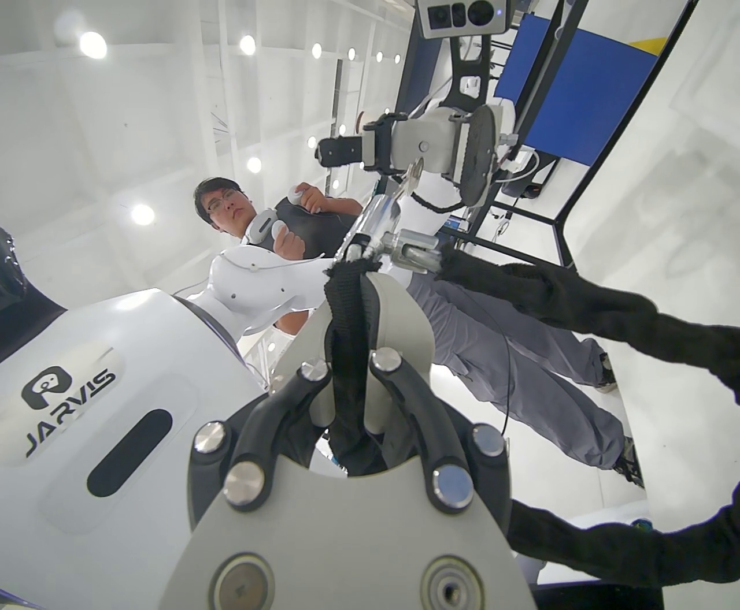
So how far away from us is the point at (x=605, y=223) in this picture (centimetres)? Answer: About 43.9 centimetres.
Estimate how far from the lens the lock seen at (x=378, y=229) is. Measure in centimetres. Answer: Approximately 12.5 centimetres.
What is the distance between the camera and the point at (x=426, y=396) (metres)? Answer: Approximately 0.073 metres.
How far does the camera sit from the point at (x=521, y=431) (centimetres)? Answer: About 158.5 centimetres.
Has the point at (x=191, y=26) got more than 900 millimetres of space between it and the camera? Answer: Yes.
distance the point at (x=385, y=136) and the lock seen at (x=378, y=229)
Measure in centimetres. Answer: 14.5 centimetres
